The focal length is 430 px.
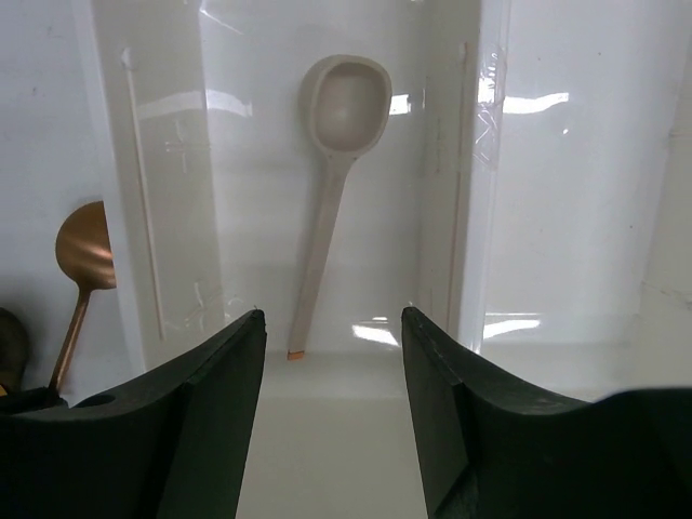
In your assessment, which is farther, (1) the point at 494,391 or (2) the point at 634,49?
(2) the point at 634,49

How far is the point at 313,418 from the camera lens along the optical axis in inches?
10.58

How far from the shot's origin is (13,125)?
0.784 feet

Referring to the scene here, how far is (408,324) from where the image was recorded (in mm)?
128

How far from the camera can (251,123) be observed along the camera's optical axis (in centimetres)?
23.4

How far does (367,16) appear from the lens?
21.8cm

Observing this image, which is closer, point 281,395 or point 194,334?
point 194,334

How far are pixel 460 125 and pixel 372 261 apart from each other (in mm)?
110

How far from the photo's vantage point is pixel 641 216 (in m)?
0.248

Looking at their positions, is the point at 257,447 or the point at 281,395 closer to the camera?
the point at 257,447

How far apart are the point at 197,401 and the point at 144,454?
0.067ft

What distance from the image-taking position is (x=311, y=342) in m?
0.270

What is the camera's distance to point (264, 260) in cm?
25.5

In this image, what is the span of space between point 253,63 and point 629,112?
0.207 metres

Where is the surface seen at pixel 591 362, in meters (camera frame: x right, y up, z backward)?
(0.158, -0.065, -0.275)

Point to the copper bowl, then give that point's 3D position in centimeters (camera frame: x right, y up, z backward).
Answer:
(87, 254), at (-14.7, 0.5, -23.8)

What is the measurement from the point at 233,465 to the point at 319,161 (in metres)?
0.171

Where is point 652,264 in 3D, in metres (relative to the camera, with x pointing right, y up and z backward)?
(0.181, -0.001, -0.251)
